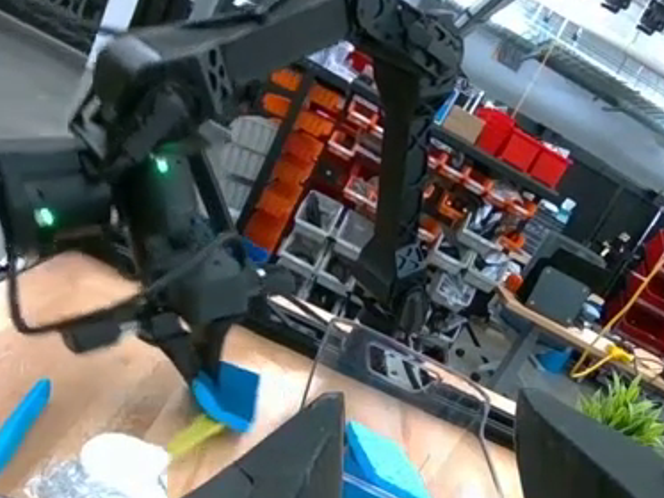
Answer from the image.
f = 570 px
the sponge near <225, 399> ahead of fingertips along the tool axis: 33.2 centimeters
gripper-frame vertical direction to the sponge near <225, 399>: down
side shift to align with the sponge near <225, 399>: left 13.3 centimeters
